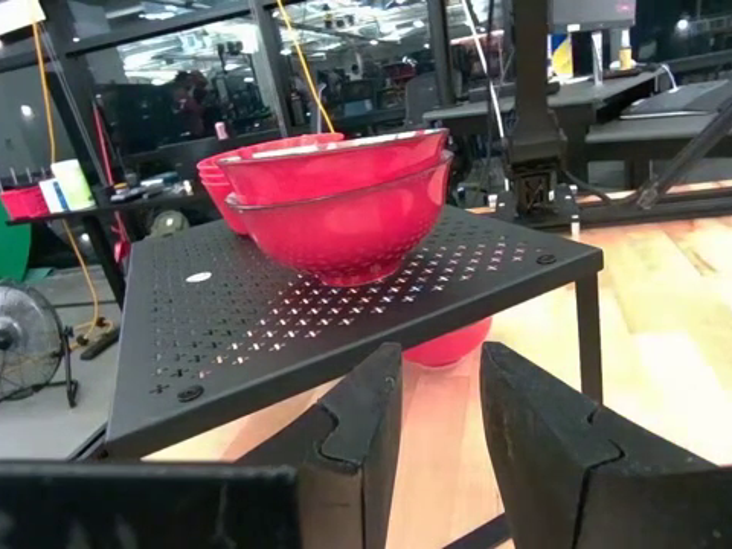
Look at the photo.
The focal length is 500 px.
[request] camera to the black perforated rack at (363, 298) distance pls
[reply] 9.7 inches
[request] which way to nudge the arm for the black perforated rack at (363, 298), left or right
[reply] left
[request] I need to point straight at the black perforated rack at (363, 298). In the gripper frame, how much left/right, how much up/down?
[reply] 1.1 inches to the left, then 1.5 inches down
